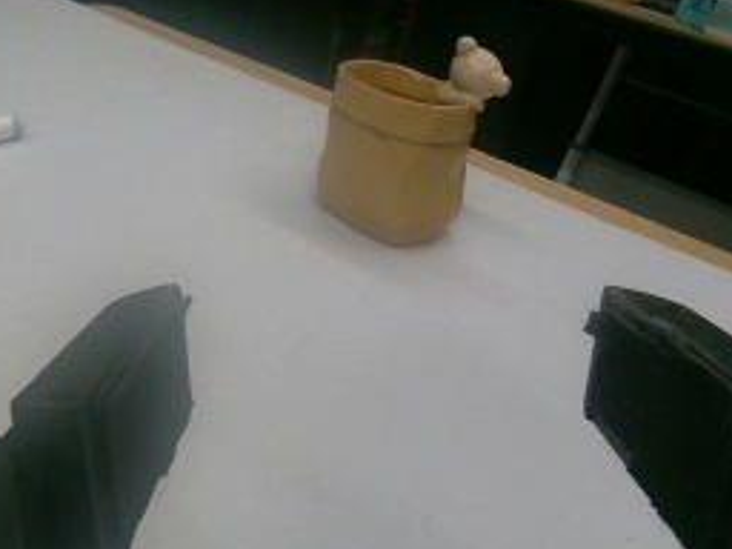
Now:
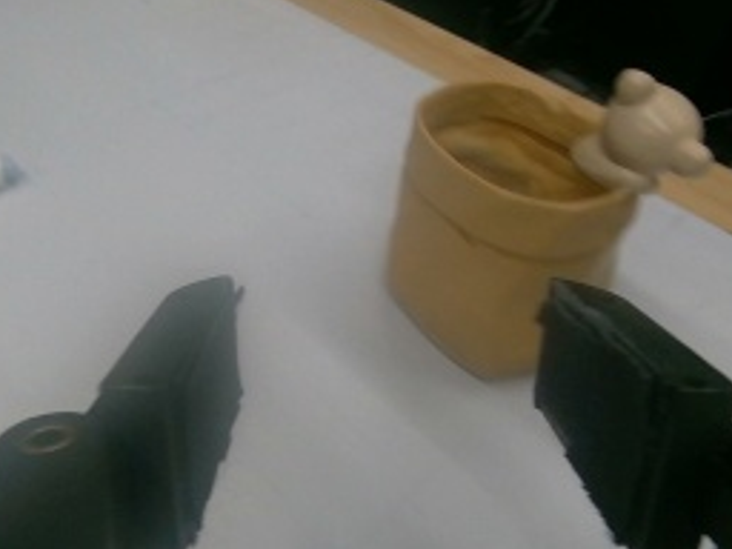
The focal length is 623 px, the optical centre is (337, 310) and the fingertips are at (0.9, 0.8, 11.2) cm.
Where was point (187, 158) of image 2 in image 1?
[154, 133]
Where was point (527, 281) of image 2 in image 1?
[419, 160]
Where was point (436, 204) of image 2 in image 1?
[358, 119]
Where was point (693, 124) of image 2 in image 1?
[499, 66]
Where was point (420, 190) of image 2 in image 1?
[347, 113]
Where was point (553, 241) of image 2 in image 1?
[432, 130]
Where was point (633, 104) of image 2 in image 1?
[465, 55]
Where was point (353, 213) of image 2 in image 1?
[284, 168]
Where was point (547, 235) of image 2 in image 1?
[429, 126]
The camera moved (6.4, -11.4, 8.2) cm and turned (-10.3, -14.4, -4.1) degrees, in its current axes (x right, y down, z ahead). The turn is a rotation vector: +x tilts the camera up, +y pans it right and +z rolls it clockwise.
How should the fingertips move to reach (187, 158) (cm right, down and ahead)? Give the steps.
Same point in image 1: (154, 133)
Lens distortion: small
Without the rotation = (154, 133) rotated by (10.3, 14.4, 4.1) degrees = (326, 6)
Parallax in y = 6 − 158 = -152 px
Pixels from centre = 6 − 310 = -304 px
Depth = (focal length × move down − pixels from centre × move ahead) / parallax = (623 × (-11.4) − (-304) × 8.2) / (-152) = (-7102.2 − (-2492.8)) / (-152) = -4609.4 / (-152) = 30.3 cm
Right of the camera = (x − centre x) × depth / focal length = (187 − 337) × 30.3 / 623 = -7.3 cm
Down from the camera = (y − centre y) × depth / focal length = (158 − 310) × 30.3 / 623 = -7.4 cm
From the fingertips = (right, down, depth) − fingertips = (-7.3, -7.4, 30.3) − (0.9, 0.8, 11.2) = (-8.2, -8.2, 19.1) cm
Between the fingers? no
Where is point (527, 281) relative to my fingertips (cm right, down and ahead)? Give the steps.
Same point in image 1: (419, 160)
Lens distortion: small
Without the rotation = (419, 160) rotated by (10.3, 14.4, 4.1) degrees = (616, 31)
Parallax in y = 31 − 281 = -250 px
Pixels from centre = 31 − 310 = -279 px
Depth = (focal length × move down − pixels from centre × move ahead) / parallax = (623 × (-11.4) − (-279) × 8.2) / (-250) = (-7102.2 − (-2287.8)) / (-250) = -4814.4 / (-250) = 19.3 cm
Right of the camera = (x − centre x) × depth / focal length = (527 − 337) × 19.3 / 623 = 5.9 cm
Down from the camera = (y − centre y) × depth / focal length = (281 − 310) × 19.3 / 623 = -0.9 cm
From the fingertips = (right, down, depth) − fingertips = (5.9, -0.9, 19.3) − (0.9, 0.8, 11.2) = (5.0, -1.7, 8.1) cm
Between the fingers? no
